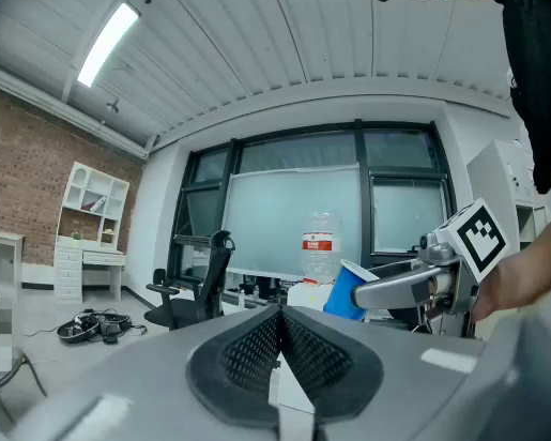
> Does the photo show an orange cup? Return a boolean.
false
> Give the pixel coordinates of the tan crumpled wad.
no tan crumpled wad in view
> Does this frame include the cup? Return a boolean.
true
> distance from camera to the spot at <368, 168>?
141.0 cm
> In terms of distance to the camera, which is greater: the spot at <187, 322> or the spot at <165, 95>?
the spot at <165, 95>
